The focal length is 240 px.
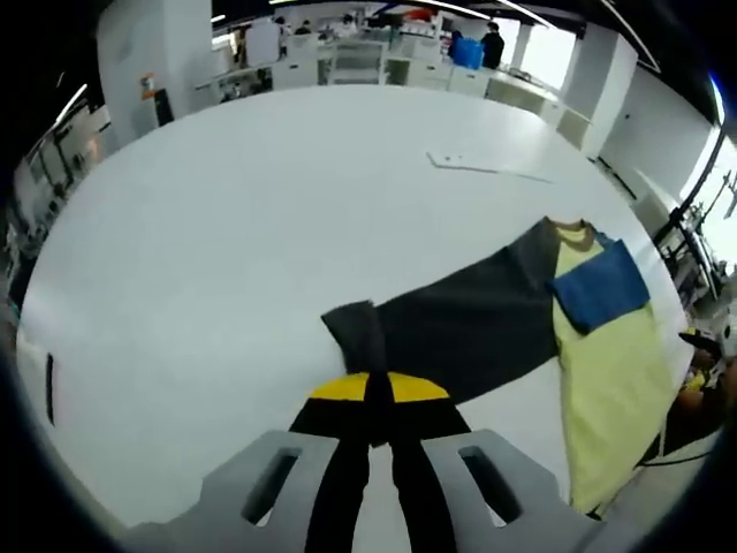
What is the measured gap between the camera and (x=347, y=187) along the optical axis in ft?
1.088

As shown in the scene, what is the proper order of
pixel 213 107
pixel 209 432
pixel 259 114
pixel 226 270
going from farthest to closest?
1. pixel 213 107
2. pixel 259 114
3. pixel 226 270
4. pixel 209 432

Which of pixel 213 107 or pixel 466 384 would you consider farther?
pixel 213 107

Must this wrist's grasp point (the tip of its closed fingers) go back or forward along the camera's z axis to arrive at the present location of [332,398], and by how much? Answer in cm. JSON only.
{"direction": "back", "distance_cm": 3.9}

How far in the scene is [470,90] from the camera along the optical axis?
173.2 cm

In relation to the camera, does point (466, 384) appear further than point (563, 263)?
No

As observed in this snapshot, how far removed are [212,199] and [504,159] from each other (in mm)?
567

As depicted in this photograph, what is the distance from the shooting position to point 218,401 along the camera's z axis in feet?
0.537

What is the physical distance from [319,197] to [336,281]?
0.449 feet

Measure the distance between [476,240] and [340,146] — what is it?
0.954 ft

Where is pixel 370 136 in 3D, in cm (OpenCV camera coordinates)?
(-1.5, -26.9, 43.5)

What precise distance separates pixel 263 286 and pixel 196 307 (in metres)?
0.086

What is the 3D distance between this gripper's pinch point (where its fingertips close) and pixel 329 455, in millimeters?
72

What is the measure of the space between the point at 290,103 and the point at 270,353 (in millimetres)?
713

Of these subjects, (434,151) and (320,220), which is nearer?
(320,220)

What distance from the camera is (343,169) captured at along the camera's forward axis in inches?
14.08

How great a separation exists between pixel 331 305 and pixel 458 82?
2.421m

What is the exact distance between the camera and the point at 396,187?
33.9 cm

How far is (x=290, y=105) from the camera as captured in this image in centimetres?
56.1

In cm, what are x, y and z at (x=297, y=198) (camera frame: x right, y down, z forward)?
(-11.0, -10.0, 31.4)

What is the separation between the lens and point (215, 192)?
1.050 ft

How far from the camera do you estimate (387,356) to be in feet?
0.675

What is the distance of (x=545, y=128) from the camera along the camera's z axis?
0.683 m

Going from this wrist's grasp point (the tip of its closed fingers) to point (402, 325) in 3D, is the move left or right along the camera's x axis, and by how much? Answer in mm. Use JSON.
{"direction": "right", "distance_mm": 25}

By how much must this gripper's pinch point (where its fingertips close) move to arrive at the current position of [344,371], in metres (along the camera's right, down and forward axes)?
(-0.026, 0.034, 0.071)

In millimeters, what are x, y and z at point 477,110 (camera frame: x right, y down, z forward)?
(335, -545, 644)

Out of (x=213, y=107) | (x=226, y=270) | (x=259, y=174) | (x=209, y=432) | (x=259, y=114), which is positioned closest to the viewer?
(x=209, y=432)
